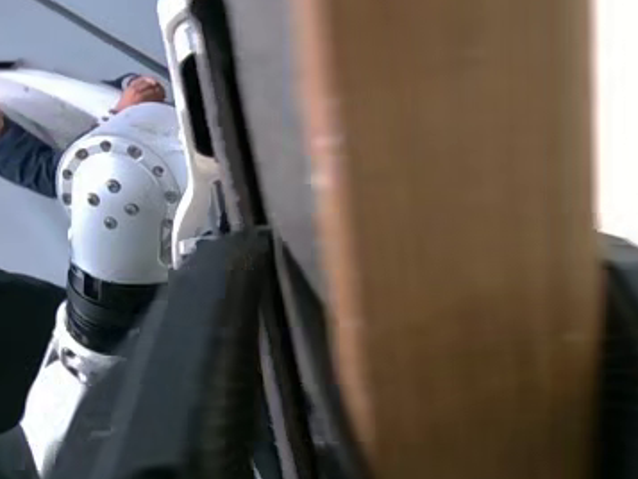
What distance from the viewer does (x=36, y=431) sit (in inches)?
14.07

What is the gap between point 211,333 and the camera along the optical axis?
2.77 inches

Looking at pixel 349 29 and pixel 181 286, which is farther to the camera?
pixel 181 286

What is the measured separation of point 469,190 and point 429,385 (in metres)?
0.02

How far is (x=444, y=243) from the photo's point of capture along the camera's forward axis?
6.1 centimetres

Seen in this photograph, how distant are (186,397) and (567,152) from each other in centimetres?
4.0

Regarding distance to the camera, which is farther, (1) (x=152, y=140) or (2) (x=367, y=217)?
(1) (x=152, y=140)

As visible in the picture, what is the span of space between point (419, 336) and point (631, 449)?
2.3 cm

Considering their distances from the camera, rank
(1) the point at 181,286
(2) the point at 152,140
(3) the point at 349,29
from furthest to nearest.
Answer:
(2) the point at 152,140, (1) the point at 181,286, (3) the point at 349,29

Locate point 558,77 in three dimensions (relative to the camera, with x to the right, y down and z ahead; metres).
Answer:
(0.021, -0.014, 0.059)

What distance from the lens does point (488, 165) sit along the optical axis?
0.196 ft

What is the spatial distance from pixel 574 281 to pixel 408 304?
0.02 meters

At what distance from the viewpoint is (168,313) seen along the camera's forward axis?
0.07m

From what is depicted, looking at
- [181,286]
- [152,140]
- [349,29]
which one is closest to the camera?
[349,29]

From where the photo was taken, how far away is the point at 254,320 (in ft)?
0.25

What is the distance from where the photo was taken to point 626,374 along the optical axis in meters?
0.07

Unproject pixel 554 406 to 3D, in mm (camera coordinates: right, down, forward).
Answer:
(22, 16, 68)

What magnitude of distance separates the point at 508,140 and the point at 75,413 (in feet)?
0.15

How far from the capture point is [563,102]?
60mm

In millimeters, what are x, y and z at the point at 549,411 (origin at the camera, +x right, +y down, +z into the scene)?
(22, 16, 68)

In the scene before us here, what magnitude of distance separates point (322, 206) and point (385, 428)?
0.02m

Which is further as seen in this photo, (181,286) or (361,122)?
(181,286)

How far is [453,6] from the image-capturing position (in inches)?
2.20
